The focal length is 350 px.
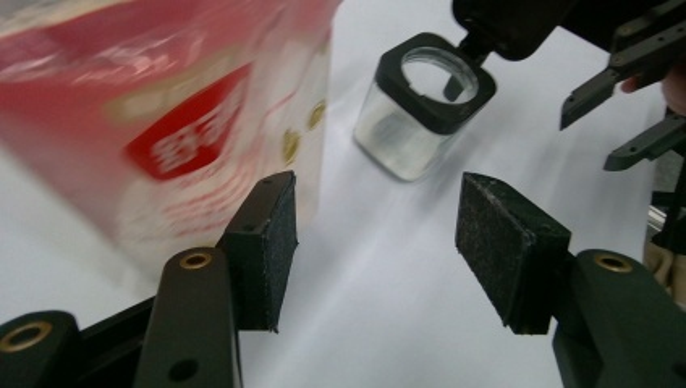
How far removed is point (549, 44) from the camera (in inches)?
17.36

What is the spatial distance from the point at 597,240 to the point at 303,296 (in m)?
0.27

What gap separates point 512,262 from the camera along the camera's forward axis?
0.247ft

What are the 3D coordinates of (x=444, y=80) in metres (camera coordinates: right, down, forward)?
(0.079, -0.090, 0.275)

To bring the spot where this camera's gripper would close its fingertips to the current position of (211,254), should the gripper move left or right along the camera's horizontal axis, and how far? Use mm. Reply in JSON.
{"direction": "left", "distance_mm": 37}

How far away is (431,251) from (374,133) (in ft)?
0.33

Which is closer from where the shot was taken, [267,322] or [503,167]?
[267,322]

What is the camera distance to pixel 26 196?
0.22 meters

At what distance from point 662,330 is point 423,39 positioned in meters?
0.25

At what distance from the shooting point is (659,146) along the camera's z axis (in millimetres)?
199

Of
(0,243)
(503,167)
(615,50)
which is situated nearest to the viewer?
(0,243)

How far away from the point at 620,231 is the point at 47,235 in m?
0.45

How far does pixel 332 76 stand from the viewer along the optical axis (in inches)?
13.28

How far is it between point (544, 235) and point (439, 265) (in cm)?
20.4

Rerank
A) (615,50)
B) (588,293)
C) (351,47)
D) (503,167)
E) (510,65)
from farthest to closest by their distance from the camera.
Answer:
(510,65) > (351,47) > (503,167) > (615,50) > (588,293)

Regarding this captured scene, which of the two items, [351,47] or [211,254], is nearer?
[211,254]

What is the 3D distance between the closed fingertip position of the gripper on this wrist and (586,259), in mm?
59

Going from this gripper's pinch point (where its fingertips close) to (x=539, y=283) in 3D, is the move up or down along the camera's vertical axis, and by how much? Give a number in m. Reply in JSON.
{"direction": "down", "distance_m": 0.017}

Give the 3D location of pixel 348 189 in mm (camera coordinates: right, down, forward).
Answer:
(5, -3, 280)

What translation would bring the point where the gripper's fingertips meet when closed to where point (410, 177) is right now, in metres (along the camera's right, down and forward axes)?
(0.045, -0.016, 0.173)

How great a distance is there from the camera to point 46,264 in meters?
0.21

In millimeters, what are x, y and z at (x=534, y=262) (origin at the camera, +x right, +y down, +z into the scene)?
(39, 14, 71)

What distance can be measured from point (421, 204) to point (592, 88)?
0.452ft

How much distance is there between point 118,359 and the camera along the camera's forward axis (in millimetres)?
62

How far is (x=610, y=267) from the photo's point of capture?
66mm

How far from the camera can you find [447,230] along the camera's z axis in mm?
281

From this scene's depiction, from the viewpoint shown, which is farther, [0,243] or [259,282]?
[0,243]
